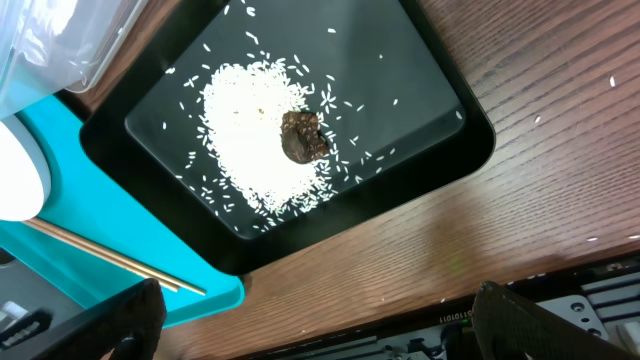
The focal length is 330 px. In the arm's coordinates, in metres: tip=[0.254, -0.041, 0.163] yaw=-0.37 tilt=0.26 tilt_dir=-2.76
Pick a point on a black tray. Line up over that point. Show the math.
Black tray: at (447, 141)
Where the gripper would land: (364, 95)
Offset right in the picture ≈ 0.063 m
Offset up in the picture ≈ -0.030 m
Picture right, in the arm's axes = (cos(yaw), sin(yaw)) = (cos(-0.37), sin(-0.37)) = (0.932, -0.362)
Picture up, in the arm's axes = (-sin(yaw), cos(yaw)) = (0.362, 0.932)
Move = offset right × picture right + offset up × picture up = 0.063 × (0.932, -0.362) + (-0.030) × (0.362, 0.932) = (0.048, -0.051) m
Goal = tip + move = (0.254, -0.041) + (0.048, -0.051) = (0.302, -0.092) m
Length of the move = √(0.048² + (-0.051)²) = 0.070 m
Lined up to begin with (within 0.02 m)? 0.070 ≥ 0.02, so no
